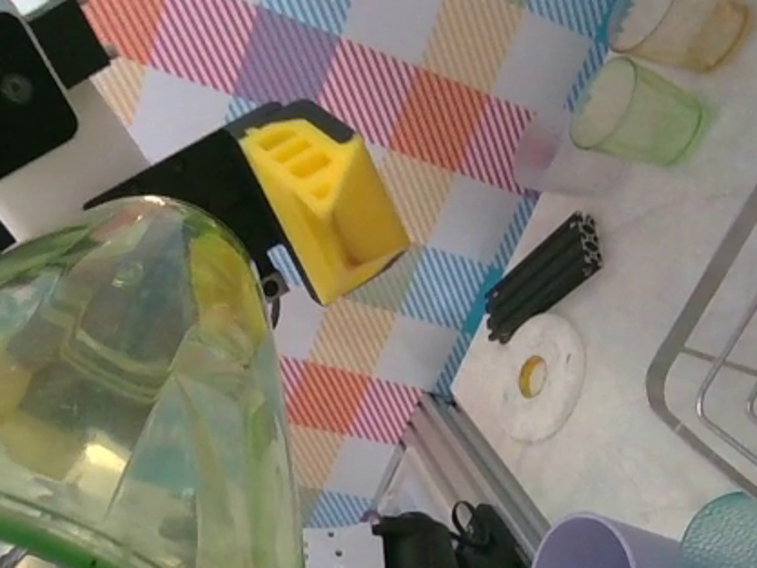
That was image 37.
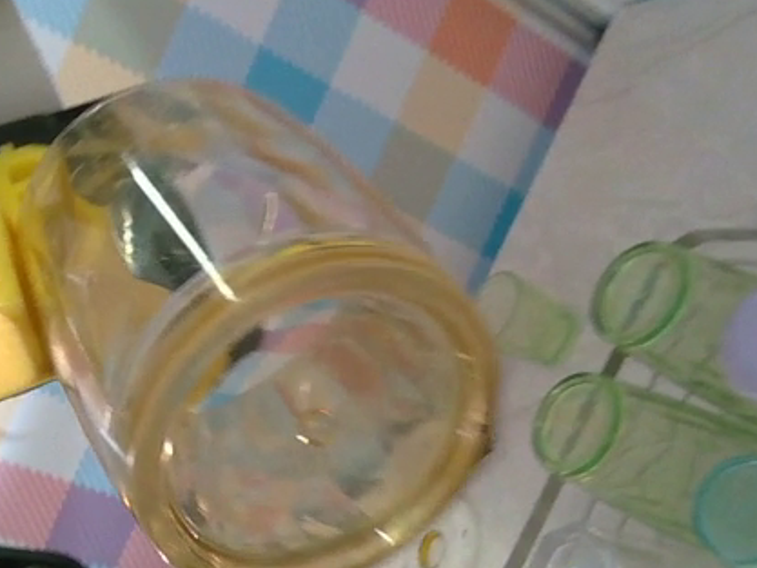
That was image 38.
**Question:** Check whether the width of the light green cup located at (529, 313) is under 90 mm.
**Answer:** Yes

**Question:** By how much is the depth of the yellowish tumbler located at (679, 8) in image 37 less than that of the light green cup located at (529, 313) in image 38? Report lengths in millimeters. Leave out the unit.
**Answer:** 146

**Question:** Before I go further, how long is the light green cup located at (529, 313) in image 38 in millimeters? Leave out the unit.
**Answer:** 103

